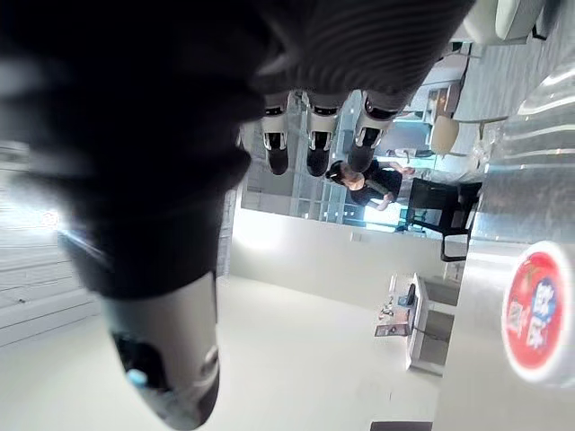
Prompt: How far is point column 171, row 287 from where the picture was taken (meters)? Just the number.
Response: 0.06

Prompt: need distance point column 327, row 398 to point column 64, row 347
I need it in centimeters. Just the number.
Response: 150

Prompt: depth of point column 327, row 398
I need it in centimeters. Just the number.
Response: 144

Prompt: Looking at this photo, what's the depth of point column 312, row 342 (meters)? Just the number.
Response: 1.95

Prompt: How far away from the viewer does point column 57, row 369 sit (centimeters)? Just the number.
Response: 136

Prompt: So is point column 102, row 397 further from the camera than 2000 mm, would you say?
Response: Nope

